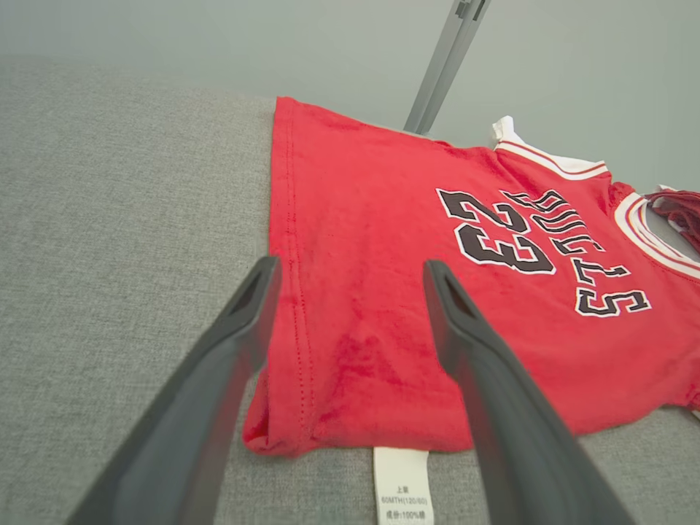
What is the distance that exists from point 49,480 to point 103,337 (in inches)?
2.12

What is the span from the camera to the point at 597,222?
33.9 cm

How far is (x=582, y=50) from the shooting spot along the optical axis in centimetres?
66.3

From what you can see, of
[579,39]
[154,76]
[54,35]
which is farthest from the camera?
[579,39]

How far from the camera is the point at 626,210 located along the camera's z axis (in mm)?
380

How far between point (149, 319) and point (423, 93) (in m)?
0.666

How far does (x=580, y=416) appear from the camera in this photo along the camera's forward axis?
0.186 metres

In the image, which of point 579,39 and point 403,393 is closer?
point 403,393

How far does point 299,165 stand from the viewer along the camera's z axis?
26.9 cm

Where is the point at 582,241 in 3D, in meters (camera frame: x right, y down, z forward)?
(0.198, -0.018, 0.305)

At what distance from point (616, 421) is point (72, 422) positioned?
0.255 m

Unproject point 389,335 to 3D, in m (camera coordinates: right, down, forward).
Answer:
(0.021, 0.037, 0.187)

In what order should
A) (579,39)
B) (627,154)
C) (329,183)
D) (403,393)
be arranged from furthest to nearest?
(627,154), (579,39), (329,183), (403,393)

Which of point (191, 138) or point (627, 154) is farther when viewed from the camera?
point (627, 154)

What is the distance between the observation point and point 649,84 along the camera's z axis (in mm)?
731

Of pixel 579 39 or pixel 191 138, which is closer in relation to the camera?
pixel 191 138

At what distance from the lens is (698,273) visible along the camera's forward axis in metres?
0.300

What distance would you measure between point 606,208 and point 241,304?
16.67 inches

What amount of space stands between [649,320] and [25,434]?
35.0cm

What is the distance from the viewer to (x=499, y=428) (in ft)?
0.203

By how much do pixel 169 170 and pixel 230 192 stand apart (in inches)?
1.72

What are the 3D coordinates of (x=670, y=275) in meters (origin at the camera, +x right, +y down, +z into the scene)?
(0.275, 0.011, 0.303)

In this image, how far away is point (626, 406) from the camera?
19.6cm
